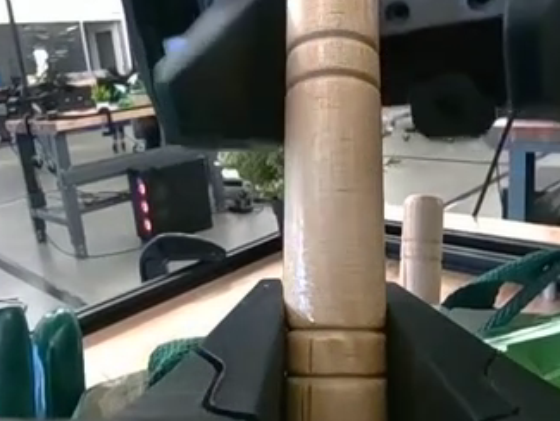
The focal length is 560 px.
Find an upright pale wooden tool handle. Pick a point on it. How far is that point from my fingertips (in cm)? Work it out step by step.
Where the fingertips would meet: pixel (332, 315), depth ≈ 11.0 cm
Upright pale wooden tool handle: pixel (333, 163), depth ≈ 9.2 cm
Forward = object depth - fingertip depth = 9.2 - 11.0 = -1.8 cm
Right of the fingertips ≈ -0.1 cm
Down from the fingertips ≈ -2.8 cm
Straight-line distance = √(forward² + right² + down²) = √((-1.8)² + (-0.1)² + (-2.8)²) = 3.3 cm
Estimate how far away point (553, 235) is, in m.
0.646
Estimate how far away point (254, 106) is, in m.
0.109
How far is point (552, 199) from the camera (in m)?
1.577
